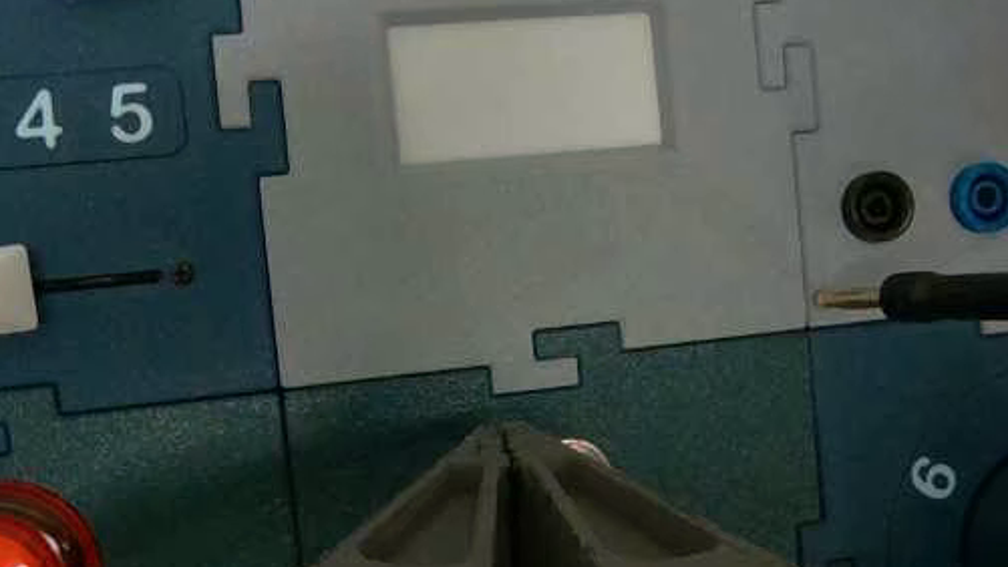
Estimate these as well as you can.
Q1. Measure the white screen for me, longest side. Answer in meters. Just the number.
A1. 0.048

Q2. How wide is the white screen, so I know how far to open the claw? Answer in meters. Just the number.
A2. 0.025

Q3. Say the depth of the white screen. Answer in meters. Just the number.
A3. 0.157

